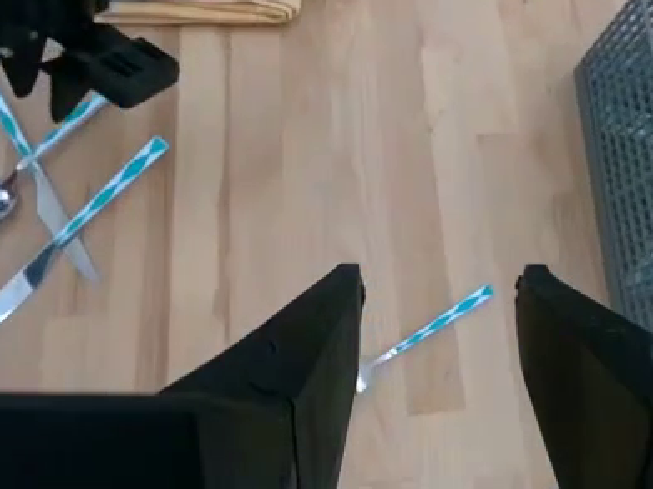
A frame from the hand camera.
gripper too close to the spoon @ (483, 291). which way should it move sideways, left or right?
Answer: left
To widen the gripper's gap from the teal-striped handle @ (154, 149), is a move to the left or to the right needed?
Answer: right
If the teal-striped handle @ (154, 149) were slid to the spoon @ (483, 291), which way would it move in the image, down or up?
Answer: down
